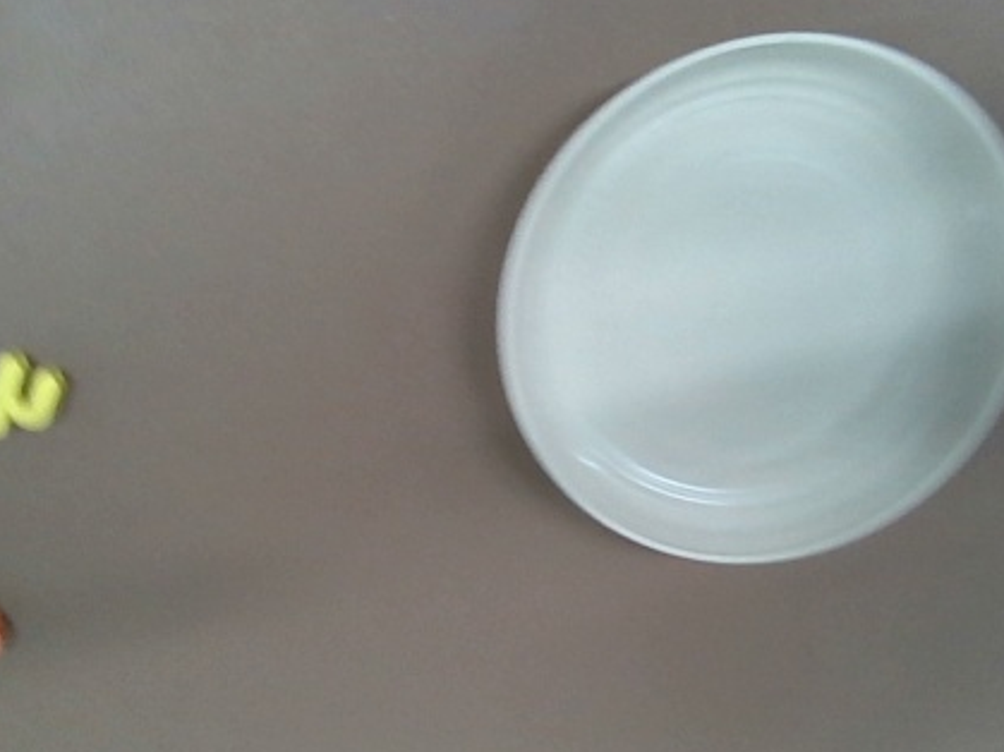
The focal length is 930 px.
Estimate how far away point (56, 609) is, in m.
0.407
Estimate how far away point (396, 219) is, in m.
0.347
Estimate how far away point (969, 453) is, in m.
0.390
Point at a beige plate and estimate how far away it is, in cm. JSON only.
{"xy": [772, 293], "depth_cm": 35.8}
